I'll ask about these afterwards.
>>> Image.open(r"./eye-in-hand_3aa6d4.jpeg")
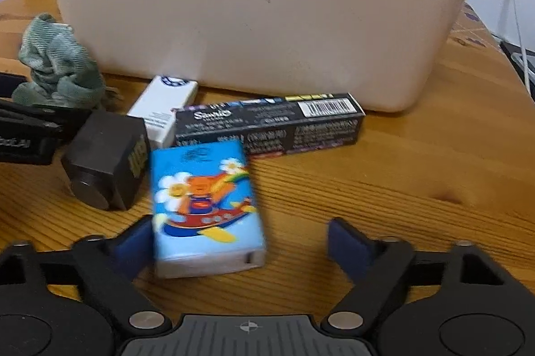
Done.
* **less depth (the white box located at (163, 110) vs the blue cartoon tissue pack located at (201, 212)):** the blue cartoon tissue pack
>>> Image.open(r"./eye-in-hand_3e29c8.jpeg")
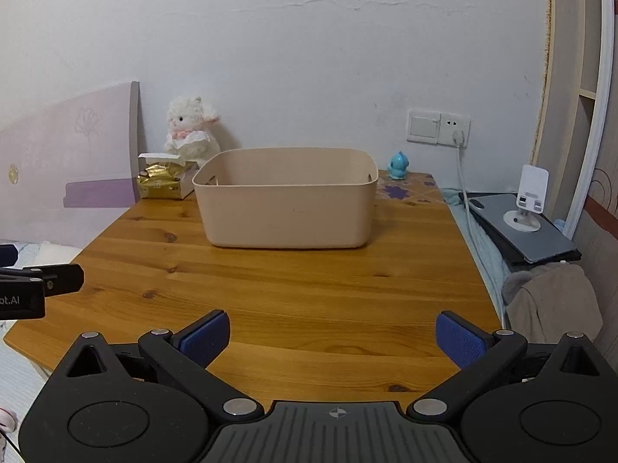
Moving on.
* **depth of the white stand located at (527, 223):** 70.4 cm
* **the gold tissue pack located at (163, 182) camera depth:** 67.5 cm
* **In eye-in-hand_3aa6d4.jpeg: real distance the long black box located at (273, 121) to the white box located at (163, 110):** 6.9 cm
